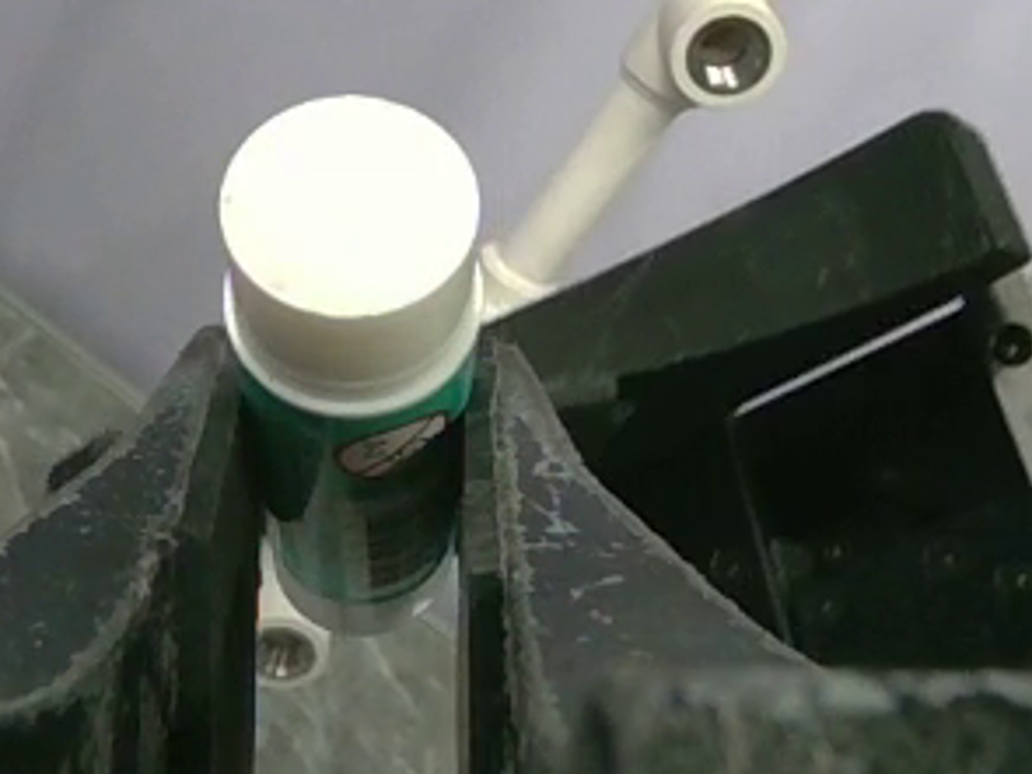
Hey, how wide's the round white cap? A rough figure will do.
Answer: Approx. 2 cm
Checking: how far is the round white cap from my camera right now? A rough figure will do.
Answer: Approx. 11 cm
